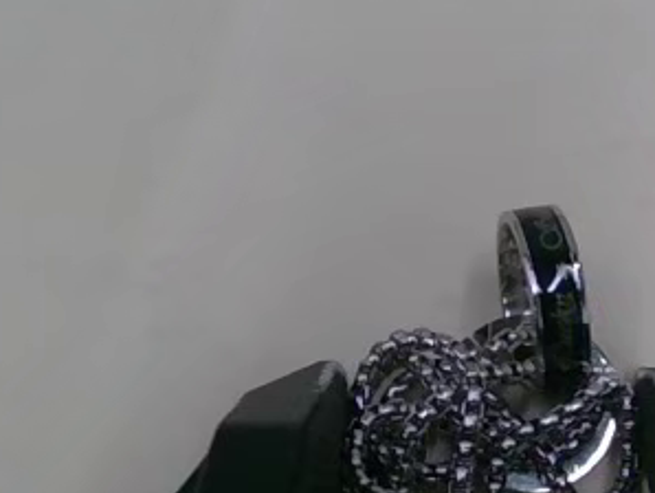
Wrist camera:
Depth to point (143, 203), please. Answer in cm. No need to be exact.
That's 13cm.
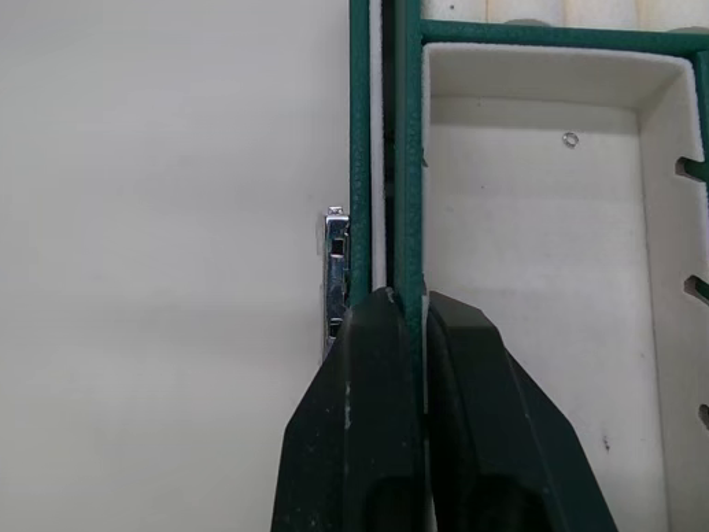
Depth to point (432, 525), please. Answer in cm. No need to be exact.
That's 7cm.
